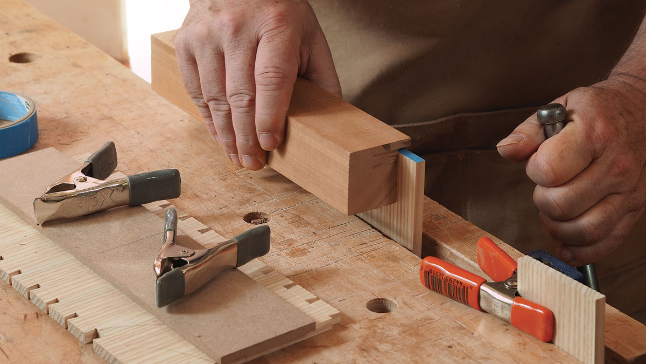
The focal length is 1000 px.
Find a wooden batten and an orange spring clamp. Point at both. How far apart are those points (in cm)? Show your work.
Wooden batten: pixel (313, 139), depth ≈ 83.2 cm
Orange spring clamp: pixel (487, 290), depth ≈ 72.4 cm
Difference across the image ≈ 17.1 cm
Depth difference = 83.2 − 72.4 = 10.8 cm
Total distance = √(difference across the image² + depth difference²) = √(17.1² + 10.8²) = 20.2 cm
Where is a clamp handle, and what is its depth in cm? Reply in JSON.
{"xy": [451, 281], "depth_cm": 73.8}
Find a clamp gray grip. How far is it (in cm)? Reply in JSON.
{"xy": [154, 186], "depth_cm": 83.2}
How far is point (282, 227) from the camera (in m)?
0.855
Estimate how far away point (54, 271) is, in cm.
77.0
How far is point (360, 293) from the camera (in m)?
0.766
